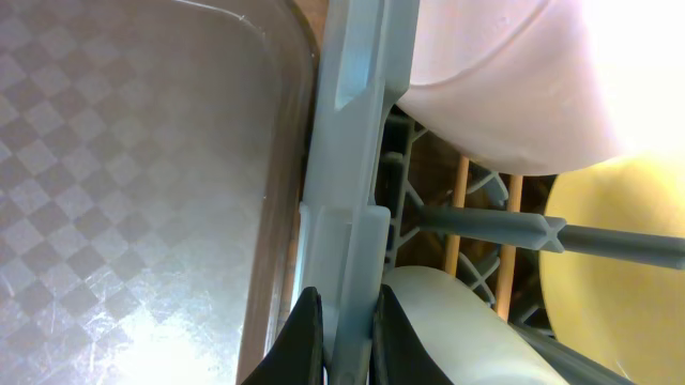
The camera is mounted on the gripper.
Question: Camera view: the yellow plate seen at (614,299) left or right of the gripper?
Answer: right

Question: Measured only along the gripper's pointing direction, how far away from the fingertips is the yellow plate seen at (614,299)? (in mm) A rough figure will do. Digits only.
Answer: 53

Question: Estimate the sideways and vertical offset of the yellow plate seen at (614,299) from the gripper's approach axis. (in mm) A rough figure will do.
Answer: right: 127; down: 41

